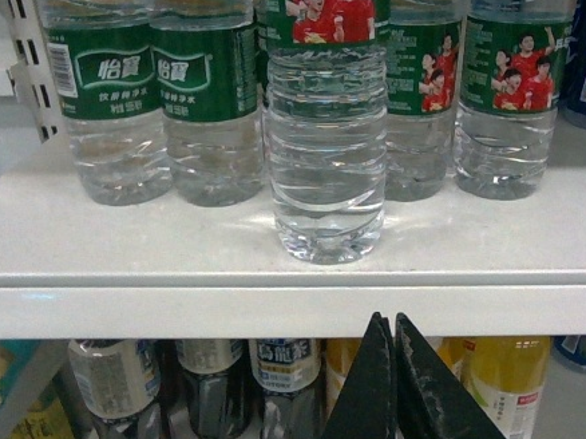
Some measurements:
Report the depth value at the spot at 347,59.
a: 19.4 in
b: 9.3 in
b
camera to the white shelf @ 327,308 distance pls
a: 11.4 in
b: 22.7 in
a
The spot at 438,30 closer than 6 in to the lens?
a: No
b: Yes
a
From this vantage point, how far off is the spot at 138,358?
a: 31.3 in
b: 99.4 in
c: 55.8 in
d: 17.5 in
d
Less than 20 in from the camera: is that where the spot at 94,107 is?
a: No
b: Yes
b
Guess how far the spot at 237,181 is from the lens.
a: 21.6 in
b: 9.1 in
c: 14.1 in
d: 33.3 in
c
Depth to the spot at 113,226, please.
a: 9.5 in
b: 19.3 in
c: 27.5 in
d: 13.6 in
d
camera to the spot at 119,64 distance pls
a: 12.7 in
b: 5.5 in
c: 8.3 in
a
